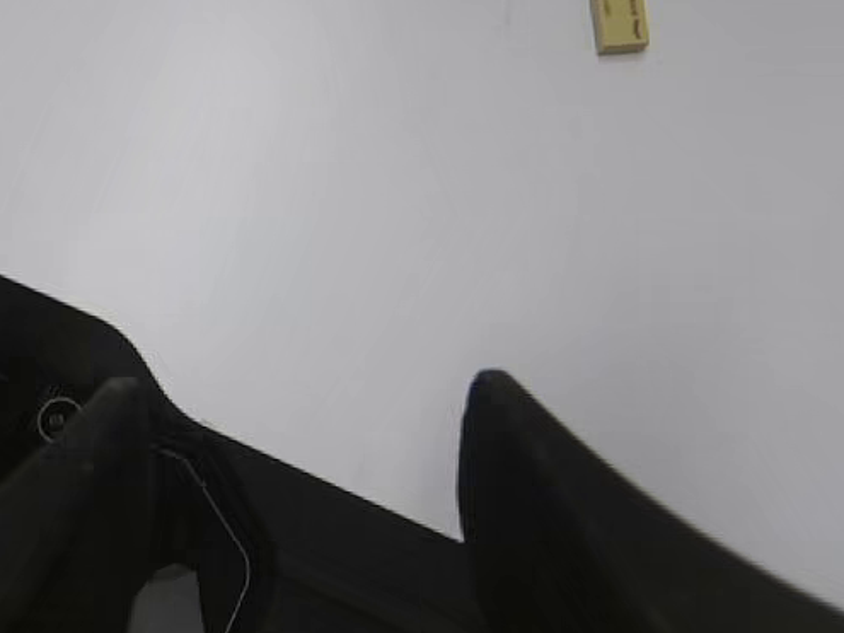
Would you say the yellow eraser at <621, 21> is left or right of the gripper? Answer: Right, judging by the image.
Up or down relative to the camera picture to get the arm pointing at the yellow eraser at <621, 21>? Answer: Go up.
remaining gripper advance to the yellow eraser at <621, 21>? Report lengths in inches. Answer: That'd be 11.5 in.
